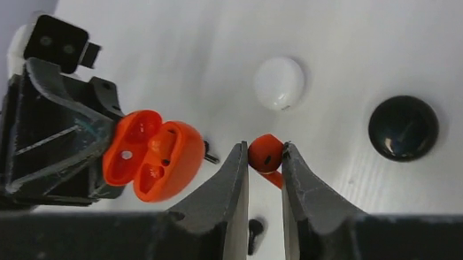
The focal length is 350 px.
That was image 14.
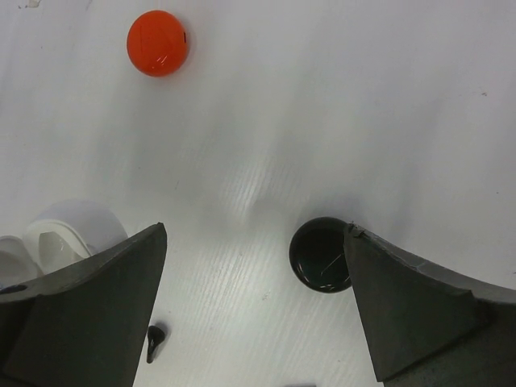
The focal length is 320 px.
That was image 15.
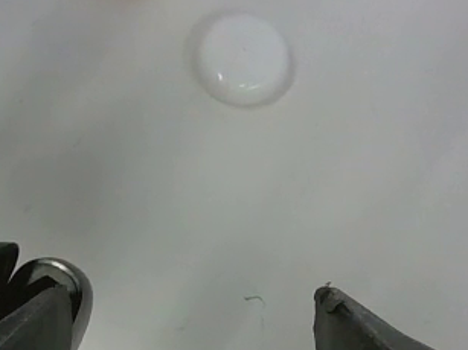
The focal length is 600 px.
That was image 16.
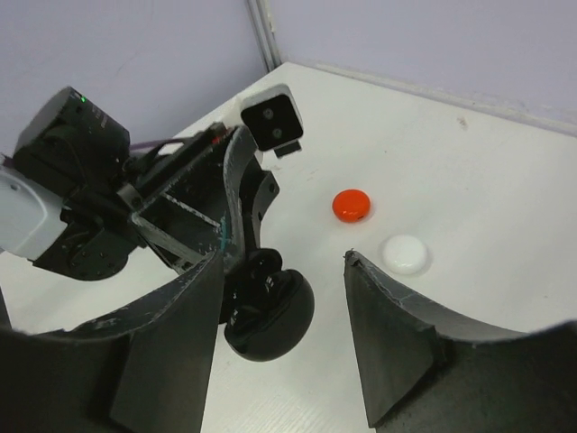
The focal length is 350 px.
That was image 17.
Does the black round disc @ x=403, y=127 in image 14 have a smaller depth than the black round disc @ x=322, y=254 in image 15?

Nope

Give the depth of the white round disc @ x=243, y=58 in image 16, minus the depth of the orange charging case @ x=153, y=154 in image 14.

12.0 centimetres

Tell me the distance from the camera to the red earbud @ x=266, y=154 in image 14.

13.9 centimetres

